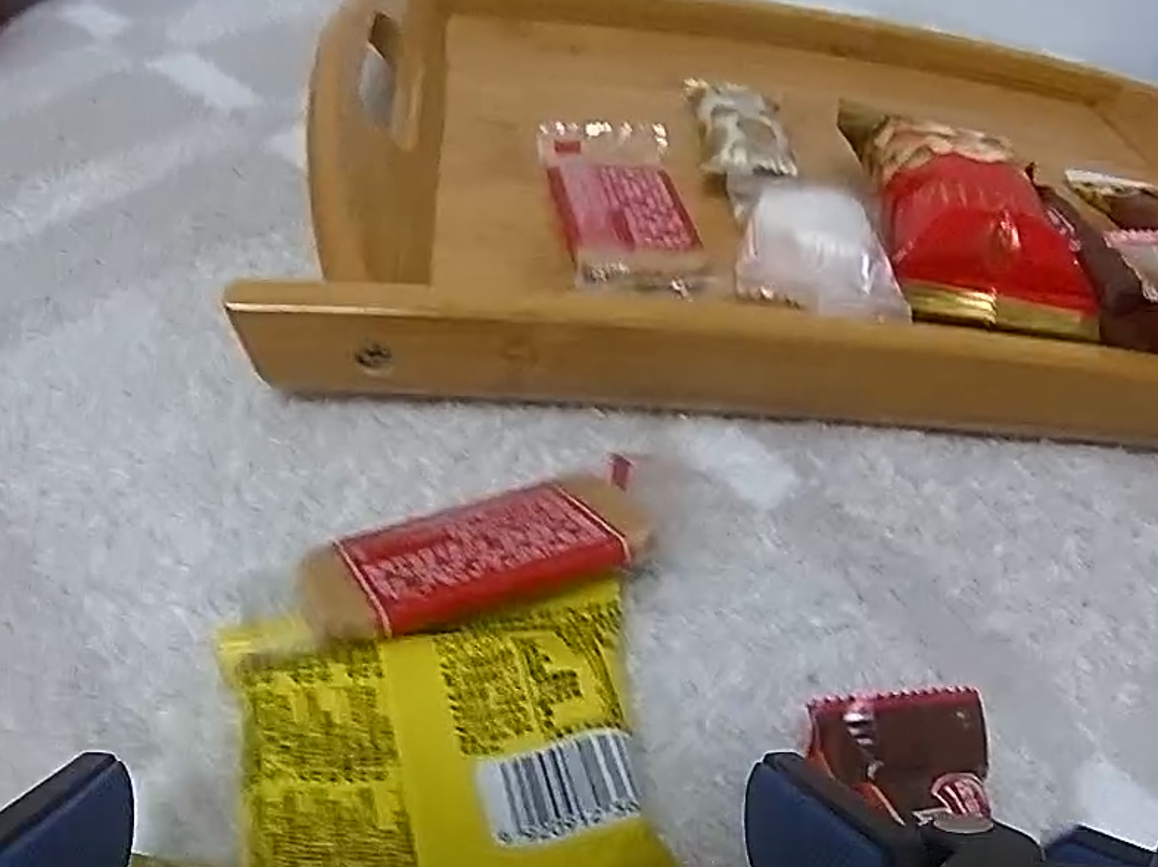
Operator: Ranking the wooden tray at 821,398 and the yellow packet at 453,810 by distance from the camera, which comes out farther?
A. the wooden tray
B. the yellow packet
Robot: A
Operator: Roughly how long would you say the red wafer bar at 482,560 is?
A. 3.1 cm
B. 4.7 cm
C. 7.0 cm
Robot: C
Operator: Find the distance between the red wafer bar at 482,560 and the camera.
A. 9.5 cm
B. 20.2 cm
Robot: B
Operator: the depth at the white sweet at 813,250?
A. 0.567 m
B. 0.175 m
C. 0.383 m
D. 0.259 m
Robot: D
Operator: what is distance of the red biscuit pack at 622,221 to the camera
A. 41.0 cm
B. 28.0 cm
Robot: B
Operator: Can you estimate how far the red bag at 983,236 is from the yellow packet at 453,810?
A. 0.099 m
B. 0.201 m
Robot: B
